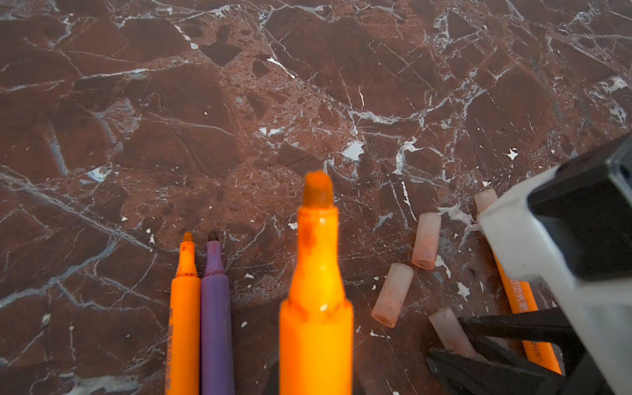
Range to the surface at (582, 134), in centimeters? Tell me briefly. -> The estimated depth of the surface at (582, 134) from the camera is 31.9 centimeters.
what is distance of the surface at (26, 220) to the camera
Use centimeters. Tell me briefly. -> From the lens, the surface at (26, 220) is about 16.9 centimeters away.
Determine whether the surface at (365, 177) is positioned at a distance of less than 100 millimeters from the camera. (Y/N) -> N
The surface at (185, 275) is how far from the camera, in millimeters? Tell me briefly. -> Measured from the camera, the surface at (185, 275) is 165 millimeters away.
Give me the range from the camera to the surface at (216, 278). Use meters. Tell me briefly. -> The distance between the lens and the surface at (216, 278) is 0.167 meters.
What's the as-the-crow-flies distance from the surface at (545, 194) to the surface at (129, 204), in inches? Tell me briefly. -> The estimated distance from the surface at (129, 204) to the surface at (545, 194) is 8.1 inches.
